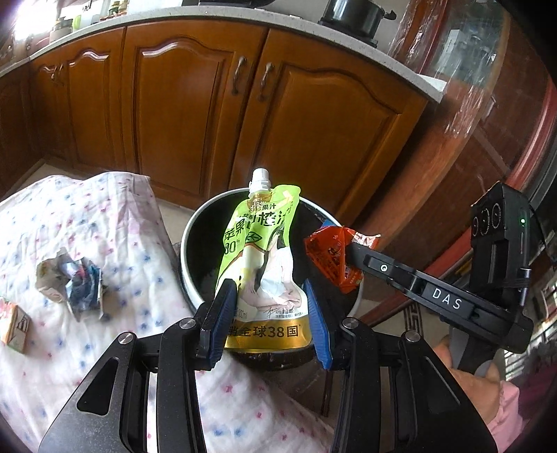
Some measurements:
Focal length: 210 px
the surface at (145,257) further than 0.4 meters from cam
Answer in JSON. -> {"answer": false}
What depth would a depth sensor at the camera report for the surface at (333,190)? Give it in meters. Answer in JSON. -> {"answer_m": 0.640}
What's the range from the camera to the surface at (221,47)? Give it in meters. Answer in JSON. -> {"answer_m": 0.384}
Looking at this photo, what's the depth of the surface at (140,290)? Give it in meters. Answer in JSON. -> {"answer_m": 0.168}
